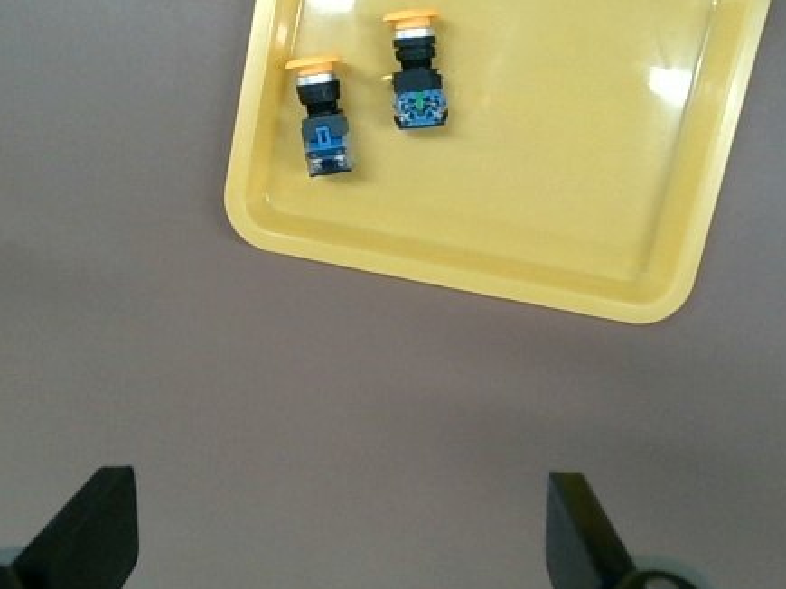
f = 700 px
the yellow tray at (600, 31) less than 60 centimetres from the end effector fingertips
Write 1 for yes and 0 for no.
1
